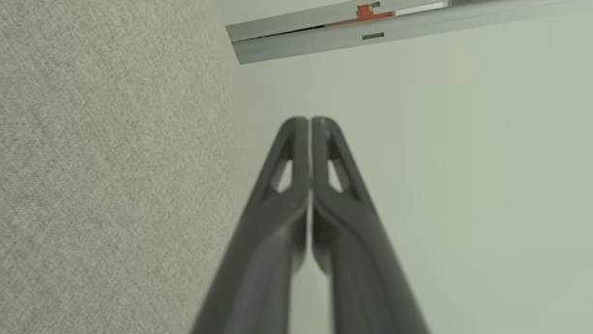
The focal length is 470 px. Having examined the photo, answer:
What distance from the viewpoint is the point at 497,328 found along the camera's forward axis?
1.176 m

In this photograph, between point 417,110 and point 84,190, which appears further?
point 417,110

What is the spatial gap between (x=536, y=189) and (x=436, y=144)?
0.714 feet

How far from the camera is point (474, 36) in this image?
0.709 meters

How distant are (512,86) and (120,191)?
69.6 centimetres

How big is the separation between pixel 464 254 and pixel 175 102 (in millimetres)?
872

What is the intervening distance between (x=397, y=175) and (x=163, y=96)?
26.66 inches

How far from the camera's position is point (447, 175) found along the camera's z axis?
89.1 centimetres

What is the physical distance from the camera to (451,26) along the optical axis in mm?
702

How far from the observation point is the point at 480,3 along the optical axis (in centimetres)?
67.8

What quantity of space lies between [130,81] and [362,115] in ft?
2.003

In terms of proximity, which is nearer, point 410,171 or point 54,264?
point 54,264

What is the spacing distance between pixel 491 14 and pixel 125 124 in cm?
61.3

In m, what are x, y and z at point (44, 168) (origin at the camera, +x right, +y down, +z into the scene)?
(-0.105, 0.001, 0.195)

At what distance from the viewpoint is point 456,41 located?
0.719 m

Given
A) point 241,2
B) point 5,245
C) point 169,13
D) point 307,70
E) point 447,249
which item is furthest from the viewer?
point 447,249

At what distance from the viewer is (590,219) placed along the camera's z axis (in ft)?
3.035

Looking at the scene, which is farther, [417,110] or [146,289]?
[417,110]

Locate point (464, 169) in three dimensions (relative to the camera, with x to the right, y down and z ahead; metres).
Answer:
(0.313, 0.004, 0.878)

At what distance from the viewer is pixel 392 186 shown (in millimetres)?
922

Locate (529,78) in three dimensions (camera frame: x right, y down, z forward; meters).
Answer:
(0.377, -0.143, 0.744)

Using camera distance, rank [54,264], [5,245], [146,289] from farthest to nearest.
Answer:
[146,289]
[54,264]
[5,245]

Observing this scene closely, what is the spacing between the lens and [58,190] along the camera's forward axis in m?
0.202
